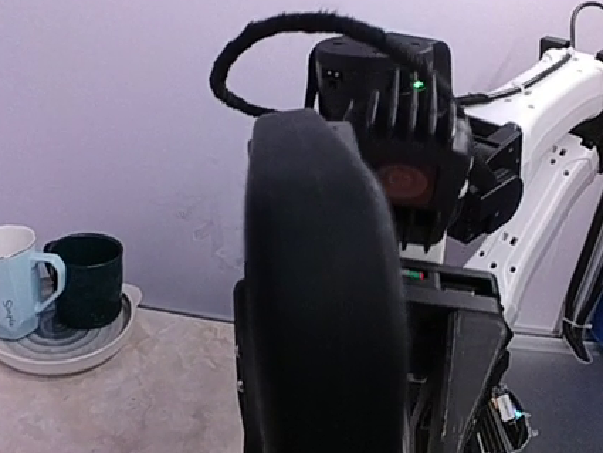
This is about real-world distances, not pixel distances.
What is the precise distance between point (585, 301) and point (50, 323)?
718 millimetres

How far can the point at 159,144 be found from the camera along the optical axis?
0.626 meters

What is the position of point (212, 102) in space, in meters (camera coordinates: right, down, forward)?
(-0.111, -0.153, 0.603)

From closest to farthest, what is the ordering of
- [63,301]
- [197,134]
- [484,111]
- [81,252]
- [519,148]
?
[519,148]
[484,111]
[63,301]
[81,252]
[197,134]

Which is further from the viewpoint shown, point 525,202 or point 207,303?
point 207,303

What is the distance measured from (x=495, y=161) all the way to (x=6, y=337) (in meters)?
0.513

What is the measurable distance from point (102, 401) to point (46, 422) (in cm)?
6.4

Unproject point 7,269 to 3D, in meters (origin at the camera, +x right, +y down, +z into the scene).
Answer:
(-0.300, 0.040, 0.451)

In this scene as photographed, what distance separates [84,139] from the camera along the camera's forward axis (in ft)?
2.069

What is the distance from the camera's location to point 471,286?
0.186 metres

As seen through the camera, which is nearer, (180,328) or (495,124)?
(495,124)

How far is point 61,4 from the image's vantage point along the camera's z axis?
0.565 m

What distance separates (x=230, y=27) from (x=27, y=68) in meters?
0.292

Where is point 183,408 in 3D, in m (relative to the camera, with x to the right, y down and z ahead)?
(-0.118, 0.179, 0.467)

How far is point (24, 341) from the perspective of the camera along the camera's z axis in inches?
19.47

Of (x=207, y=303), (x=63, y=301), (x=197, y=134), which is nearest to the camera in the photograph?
(x=63, y=301)

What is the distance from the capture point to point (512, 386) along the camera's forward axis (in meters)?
0.553

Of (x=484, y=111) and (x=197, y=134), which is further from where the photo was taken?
(x=197, y=134)

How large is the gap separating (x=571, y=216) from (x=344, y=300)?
2.258ft

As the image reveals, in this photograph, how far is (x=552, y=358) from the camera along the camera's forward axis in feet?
2.020

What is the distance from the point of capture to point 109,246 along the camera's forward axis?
57.4cm

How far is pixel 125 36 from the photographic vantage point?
1.896 ft

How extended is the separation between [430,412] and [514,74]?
532 millimetres
